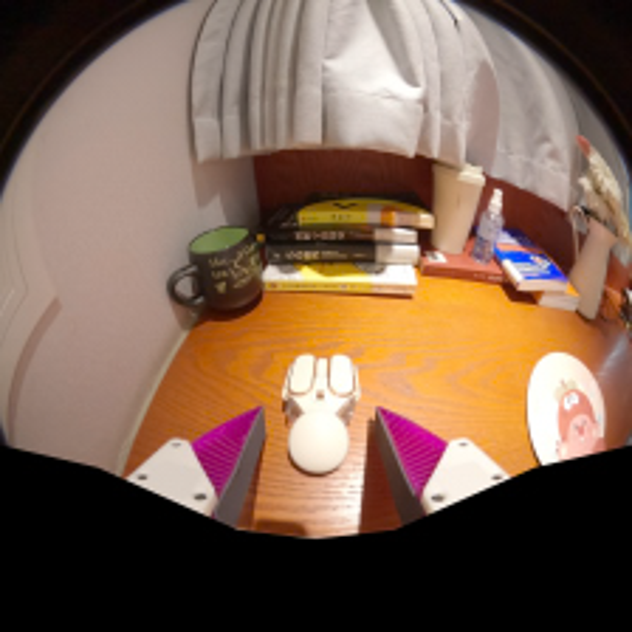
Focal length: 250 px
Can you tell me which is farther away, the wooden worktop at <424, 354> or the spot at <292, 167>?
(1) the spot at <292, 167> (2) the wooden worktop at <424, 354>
1
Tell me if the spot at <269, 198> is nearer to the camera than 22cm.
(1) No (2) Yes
1
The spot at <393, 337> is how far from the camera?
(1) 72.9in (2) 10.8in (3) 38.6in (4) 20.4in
2
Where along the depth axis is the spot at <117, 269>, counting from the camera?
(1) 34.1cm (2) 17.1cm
2
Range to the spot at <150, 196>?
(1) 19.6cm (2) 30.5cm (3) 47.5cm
1
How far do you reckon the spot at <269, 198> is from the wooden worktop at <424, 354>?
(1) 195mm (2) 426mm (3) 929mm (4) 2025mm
2
